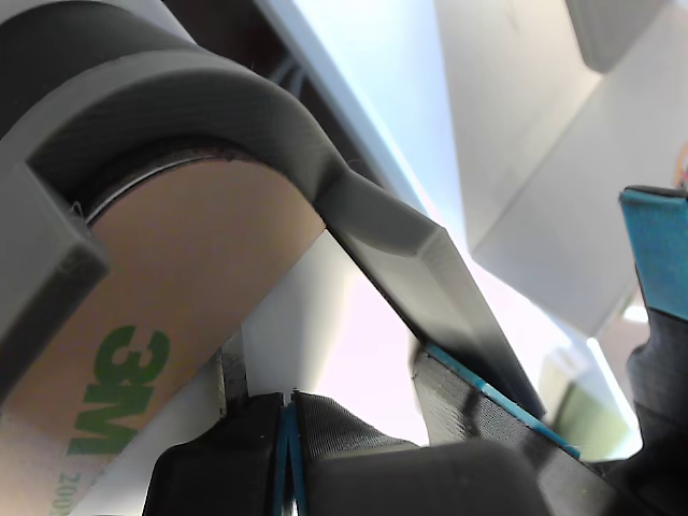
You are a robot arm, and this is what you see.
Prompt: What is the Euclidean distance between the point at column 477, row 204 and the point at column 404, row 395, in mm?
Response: About 172 mm

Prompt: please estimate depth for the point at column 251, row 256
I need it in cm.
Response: About 10.5 cm

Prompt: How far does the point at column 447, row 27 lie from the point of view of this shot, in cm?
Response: About 24.9 cm

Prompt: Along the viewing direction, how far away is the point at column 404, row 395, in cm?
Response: About 15.4 cm

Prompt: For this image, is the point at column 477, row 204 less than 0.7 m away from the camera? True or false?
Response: True

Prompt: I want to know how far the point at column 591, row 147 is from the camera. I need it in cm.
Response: About 31.9 cm

